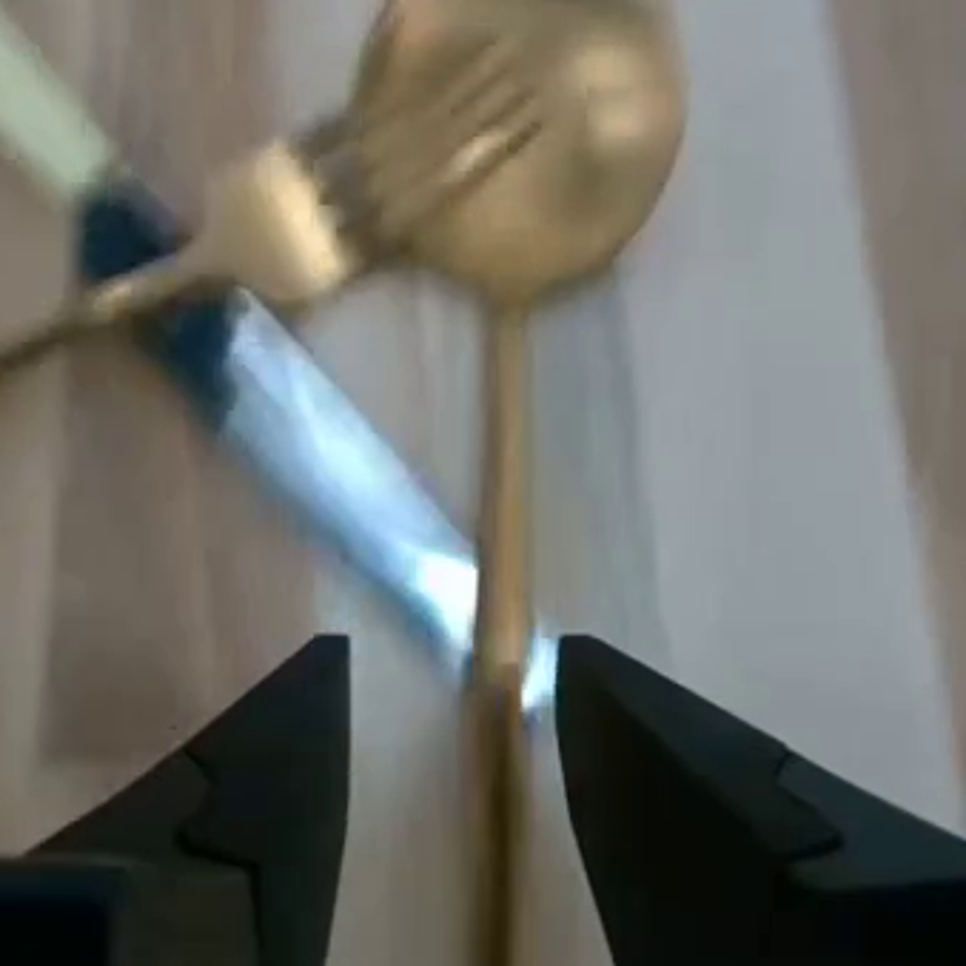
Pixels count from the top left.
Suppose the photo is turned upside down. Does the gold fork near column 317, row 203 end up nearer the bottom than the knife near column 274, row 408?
Yes.

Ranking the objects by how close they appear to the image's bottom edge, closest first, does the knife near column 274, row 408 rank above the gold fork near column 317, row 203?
Yes.

